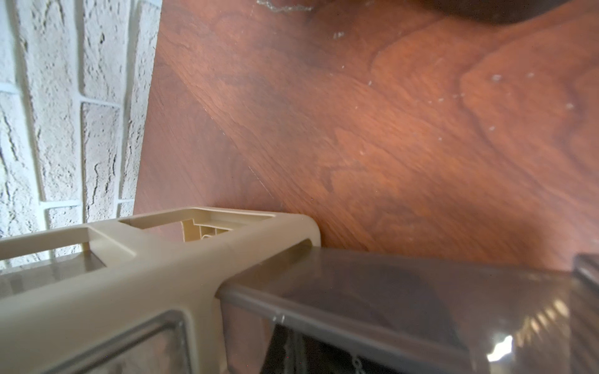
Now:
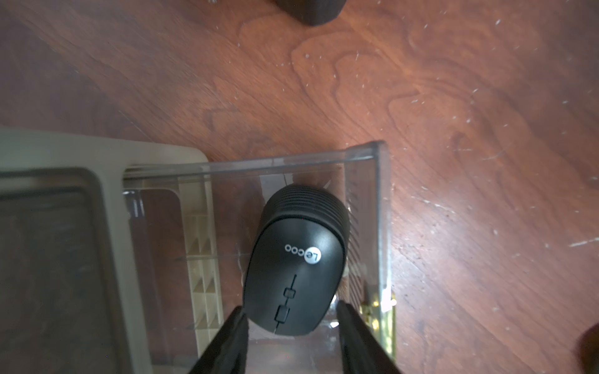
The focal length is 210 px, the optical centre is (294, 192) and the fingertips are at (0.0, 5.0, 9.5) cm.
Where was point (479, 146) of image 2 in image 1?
out of view
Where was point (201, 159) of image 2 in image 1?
[310, 232]
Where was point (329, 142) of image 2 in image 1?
[538, 229]
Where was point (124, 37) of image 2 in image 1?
[254, 98]
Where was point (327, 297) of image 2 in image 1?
out of view
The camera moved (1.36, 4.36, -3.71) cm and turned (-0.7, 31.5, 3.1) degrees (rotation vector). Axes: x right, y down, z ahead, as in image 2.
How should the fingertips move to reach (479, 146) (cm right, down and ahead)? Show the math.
Same point in image 1: out of view, so can't triangulate
Depth ≈ 14.5 cm
Right of the camera ≈ 12.7 cm
Down from the camera ≈ -3.0 cm
Offset = (right, down, depth) − fingertips = (12.7, -3.0, 14.5) − (0.0, 5.0, 9.5) = (12.7, -8.0, 5.0) cm
Would the fingertips close on that exact spot? no
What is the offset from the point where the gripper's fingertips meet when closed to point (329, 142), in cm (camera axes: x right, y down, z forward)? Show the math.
Same point in image 1: (538, 229)
Lens distortion: small
With the camera's turn undone = (538, 229) rotated by (0.7, -31.5, -3.1) degrees = (362, 209)
Disparity in y = 209 − 142 = 67 px
Pixels from centre = 209 − 192 = 17 px
Depth = (focal length × move down − pixels from centre × move ahead) ÷ disparity = (210 × 4.36 − 17 × (-3.71)) ÷ 67 = (915.6 − (-63.07)) ÷ 67 = 978.67 ÷ 67 = 14.6 cm
Right of the camera ≈ 2.4 cm
Down from the camera ≈ -3.3 cm
Offset = (right, down, depth) − fingertips = (2.4, -3.3, 14.6) − (0.0, 5.0, 9.5) = (2.4, -8.3, 5.1) cm
Would the fingertips close on that exact spot? no
